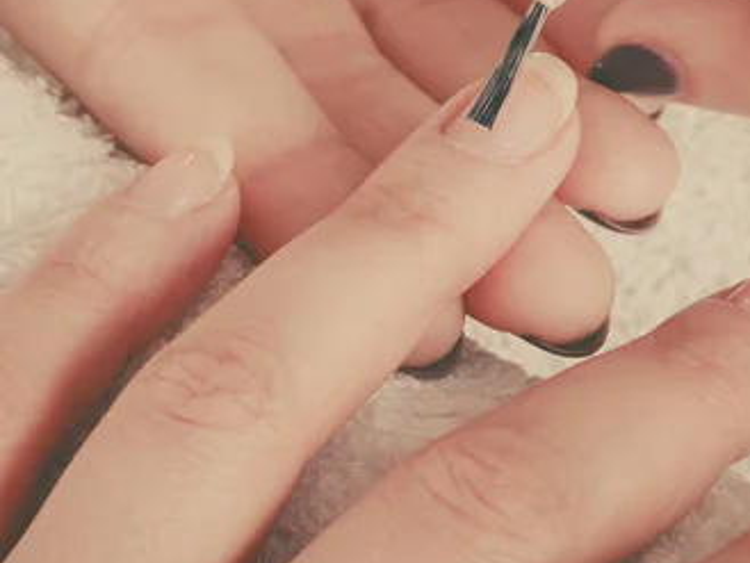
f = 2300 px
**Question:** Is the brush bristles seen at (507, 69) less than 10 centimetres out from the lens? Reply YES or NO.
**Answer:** NO

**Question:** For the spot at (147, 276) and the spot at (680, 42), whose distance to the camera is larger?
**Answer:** the spot at (680, 42)

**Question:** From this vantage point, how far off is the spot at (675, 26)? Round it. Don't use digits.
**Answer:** twenty-four centimetres

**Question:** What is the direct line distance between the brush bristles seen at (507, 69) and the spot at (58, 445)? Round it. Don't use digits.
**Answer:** five centimetres

